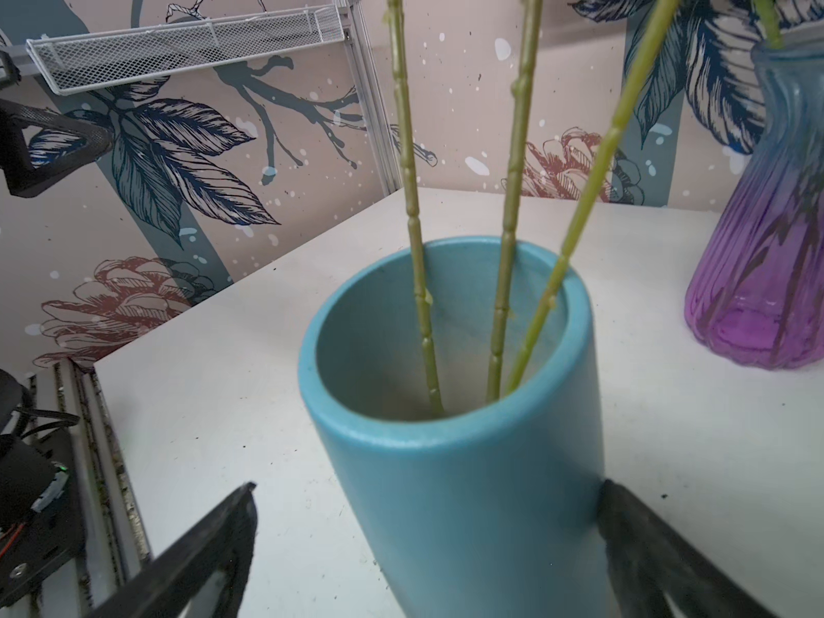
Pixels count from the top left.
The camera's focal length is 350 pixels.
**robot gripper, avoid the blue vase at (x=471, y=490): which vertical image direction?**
down

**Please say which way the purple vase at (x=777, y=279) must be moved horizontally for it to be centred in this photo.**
left

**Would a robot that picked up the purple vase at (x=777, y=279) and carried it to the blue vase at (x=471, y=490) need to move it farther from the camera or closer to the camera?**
closer

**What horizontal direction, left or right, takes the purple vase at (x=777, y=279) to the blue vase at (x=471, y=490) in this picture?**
left

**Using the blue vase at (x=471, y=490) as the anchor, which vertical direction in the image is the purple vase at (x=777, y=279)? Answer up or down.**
up

